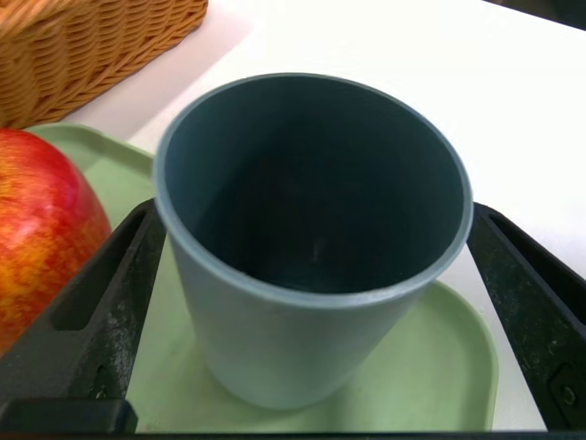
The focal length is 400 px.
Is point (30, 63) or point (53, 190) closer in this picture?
point (53, 190)

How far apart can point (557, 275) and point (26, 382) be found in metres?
0.108

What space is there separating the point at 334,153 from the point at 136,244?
63 mm

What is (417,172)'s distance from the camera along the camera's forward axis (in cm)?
10.5

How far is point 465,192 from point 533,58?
0.356 m

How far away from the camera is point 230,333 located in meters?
0.090

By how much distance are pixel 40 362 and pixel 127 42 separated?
24.3cm

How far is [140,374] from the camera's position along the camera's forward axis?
0.508 feet

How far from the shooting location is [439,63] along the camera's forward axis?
335 mm

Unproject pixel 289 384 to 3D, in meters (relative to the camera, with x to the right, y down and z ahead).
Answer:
(-0.001, 0.048, 0.113)

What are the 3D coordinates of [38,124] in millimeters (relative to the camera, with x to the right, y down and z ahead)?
(-143, -53, 216)

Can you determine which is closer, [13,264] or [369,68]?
[13,264]

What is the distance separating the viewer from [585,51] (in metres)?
0.379

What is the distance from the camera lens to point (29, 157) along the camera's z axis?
0.414ft

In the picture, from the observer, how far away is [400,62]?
329 mm

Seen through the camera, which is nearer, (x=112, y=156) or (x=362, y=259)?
(x=362, y=259)

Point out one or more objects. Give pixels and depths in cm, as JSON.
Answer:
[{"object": "blue-grey cup", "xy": [291, 348], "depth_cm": 8.7}]

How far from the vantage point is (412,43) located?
0.352m
